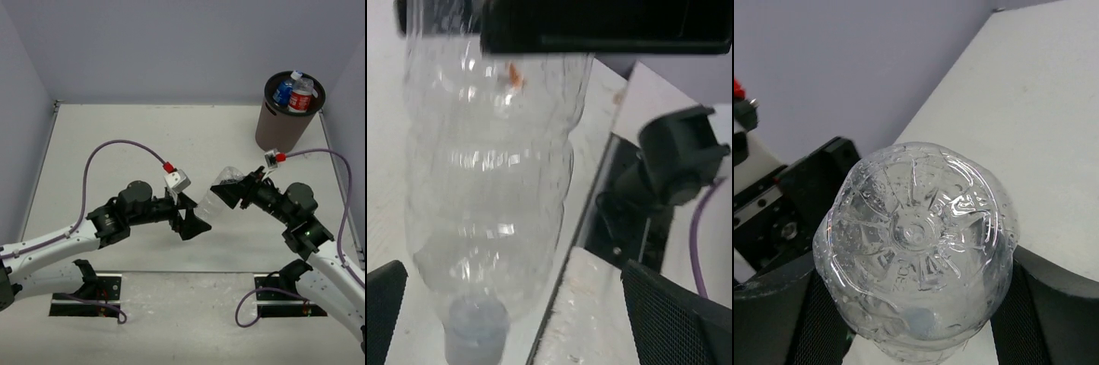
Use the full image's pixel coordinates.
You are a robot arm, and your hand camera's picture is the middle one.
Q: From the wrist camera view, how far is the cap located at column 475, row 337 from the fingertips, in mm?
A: 212 mm.
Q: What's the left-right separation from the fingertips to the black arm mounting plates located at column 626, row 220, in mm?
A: Right 133 mm.
